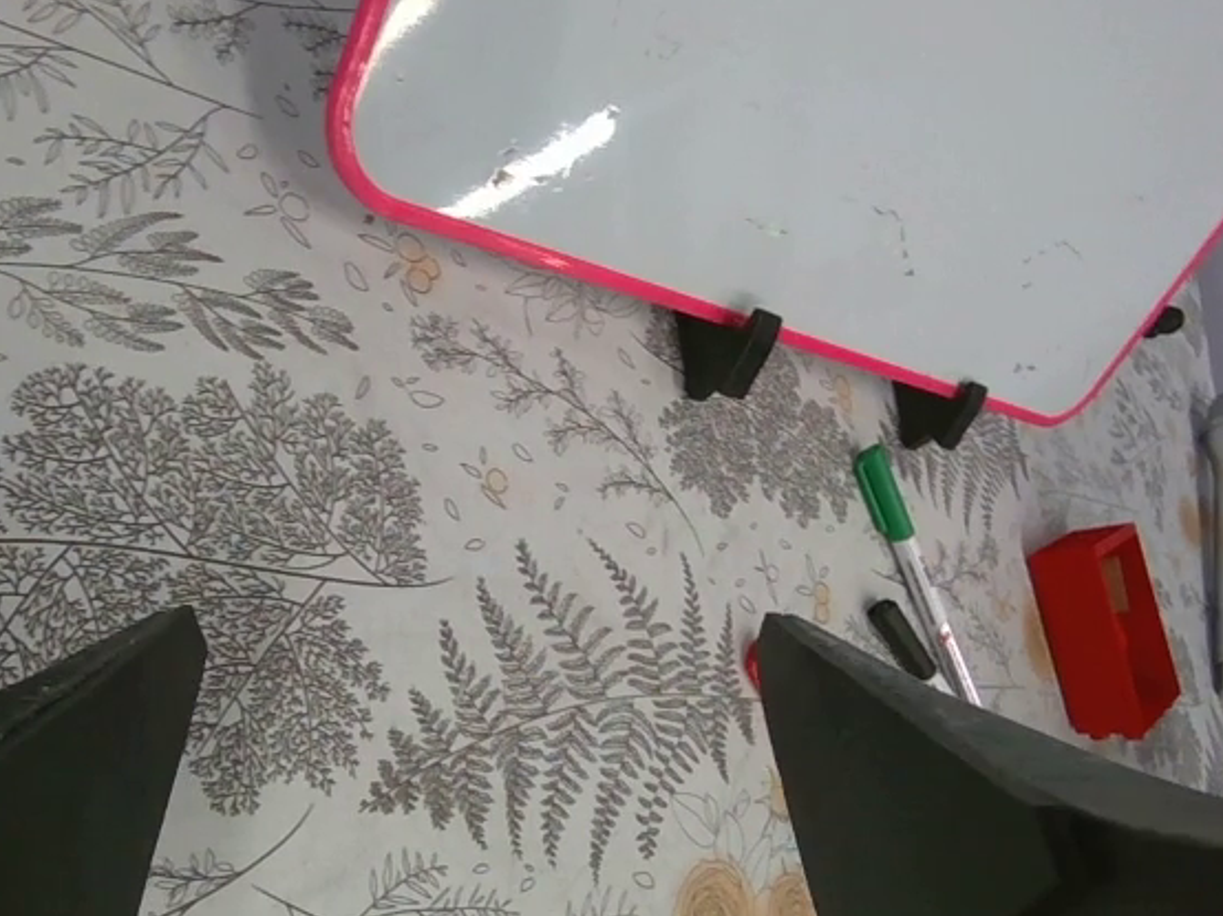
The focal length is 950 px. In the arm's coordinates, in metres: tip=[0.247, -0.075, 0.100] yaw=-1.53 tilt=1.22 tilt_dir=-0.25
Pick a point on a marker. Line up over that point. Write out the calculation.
Marker: at (870, 464)
Going straight down, the gripper lands at: (236, 670)
Gap right in the image ≈ 0.271 m
Gap up in the image ≈ 0.099 m
Image right, in the arm's axes = (cos(yaw), sin(yaw)) = (cos(-1.53), sin(-1.53)) = (0.041, -0.999)
Image up, in the arm's axes = (-sin(yaw), cos(yaw)) = (0.999, 0.041)
Move = gap right * image right + gap up * image up = 0.271 * (0.041, -0.999) + 0.099 * (0.999, 0.041) = (0.110, -0.267) m
New position = tip + move = (0.247, -0.075) + (0.110, -0.267) = (0.357, -0.342) m
Distance to move = sqrt(0.110^2 + (-0.267)^2) = 0.289 m
Already lined up (within 0.02 m)? 0.289 >= 0.02, so no
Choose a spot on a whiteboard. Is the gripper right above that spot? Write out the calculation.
Whiteboard: at (934, 162)
Going straight down, the gripper lands at: (236, 670)
Gap right in the image ≈ 0.209 m
Gap up in the image ≈ 0.180 m
Image right, in the arm's axes = (cos(yaw), sin(yaw)) = (cos(-1.53), sin(-1.53)) = (0.041, -0.999)
Image up, in the arm's axes = (-sin(yaw), cos(yaw)) = (0.999, 0.041)
Move = gap right * image right + gap up * image up = 0.209 * (0.041, -0.999) + 0.180 * (0.999, 0.041) = (0.188, -0.201) m
New position = tip + move = (0.247, -0.075) + (0.188, -0.201) = (0.435, -0.276) m
Distance to move = sqrt(0.188^2 + (-0.201)^2) = 0.275 m
Lined up (within 0.02 m)? 0.275 >= 0.02, so no
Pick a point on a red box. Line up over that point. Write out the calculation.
Red box: at (1091, 579)
Going straight down, the gripper lands at: (236, 670)
Gap right in the image ≈ 0.433 m
Gap up in the image ≈ 0.064 m
Image right, in the arm's axes = (cos(yaw), sin(yaw)) = (cos(-1.53), sin(-1.53)) = (0.041, -0.999)
Image up, in the arm's axes = (-sin(yaw), cos(yaw)) = (0.999, 0.041)
Move = gap right * image right + gap up * image up = 0.433 * (0.041, -0.999) + 0.064 * (0.999, 0.041) = (0.082, -0.430) m
New position = tip + move = (0.247, -0.075) + (0.082, -0.430) = (0.329, -0.505) m
Distance to move = sqrt(0.082^2 + (-0.430)^2) = 0.438 m
Already lined up (within 0.02 m)? 0.438 >= 0.02, so no
